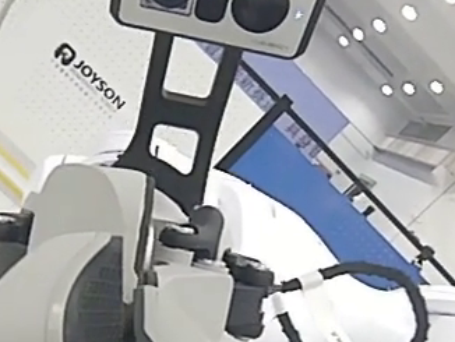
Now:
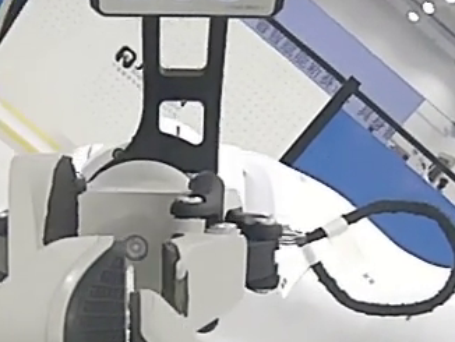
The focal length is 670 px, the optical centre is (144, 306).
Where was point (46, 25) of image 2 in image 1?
out of view
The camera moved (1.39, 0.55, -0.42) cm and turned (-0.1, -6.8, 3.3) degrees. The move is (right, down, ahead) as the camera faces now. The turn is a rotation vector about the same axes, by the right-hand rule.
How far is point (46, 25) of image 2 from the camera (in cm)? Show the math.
In image 1: out of view, so can't triangulate
Depth by eye ≈ 315.1 cm
